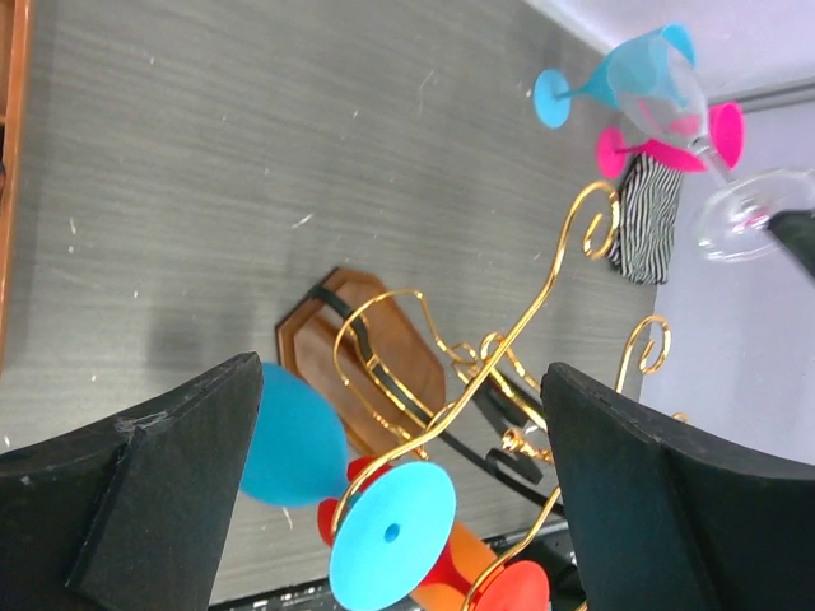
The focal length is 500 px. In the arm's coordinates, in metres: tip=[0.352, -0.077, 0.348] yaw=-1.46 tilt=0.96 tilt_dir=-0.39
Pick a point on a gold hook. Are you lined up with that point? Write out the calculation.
Gold hook: pixel (481, 372)
Spot straight below the gripper: (176, 298)
Error right in the picture ≈ 0.098 m
Error up in the picture ≈ -0.025 m
Picture right, in the arm's axes = (cos(yaw), sin(yaw)) = (cos(-1.46), sin(-1.46)) = (0.111, -0.994)
Picture up, in the arm's axes = (-sin(yaw), cos(yaw)) = (0.994, 0.111)
Move = error right · picture right + error up · picture up = 0.098 · (0.111, -0.994) + (-0.025) · (0.994, 0.111) = (-0.014, -0.100) m
Target = tip + move = (0.352, -0.077) + (-0.014, -0.100) = (0.338, -0.177) m
Distance to move = √((-0.014)² + (-0.100)²) = 0.101 m
Lined up (within 0.02 m)? 0.101 ≥ 0.02, so no
